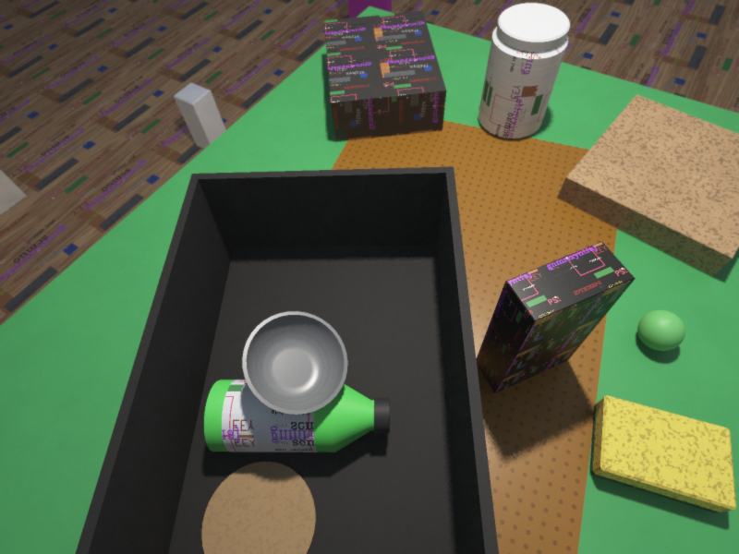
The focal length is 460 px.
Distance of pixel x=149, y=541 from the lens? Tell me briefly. The photo places pixel x=149, y=541 at a depth of 35.5 cm.
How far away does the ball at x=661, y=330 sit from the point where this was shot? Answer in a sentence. The ball at x=661, y=330 appears at a camera distance of 43.4 cm.
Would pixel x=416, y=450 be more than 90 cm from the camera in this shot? no
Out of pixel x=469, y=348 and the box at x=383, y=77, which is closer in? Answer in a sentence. Comparing pixel x=469, y=348 and the box at x=383, y=77, the smaller distance from the camera belongs to pixel x=469, y=348.
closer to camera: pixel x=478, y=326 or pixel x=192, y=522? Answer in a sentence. For pixel x=478, y=326 versus pixel x=192, y=522, closer to the camera is pixel x=192, y=522.
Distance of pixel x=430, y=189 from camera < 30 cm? no
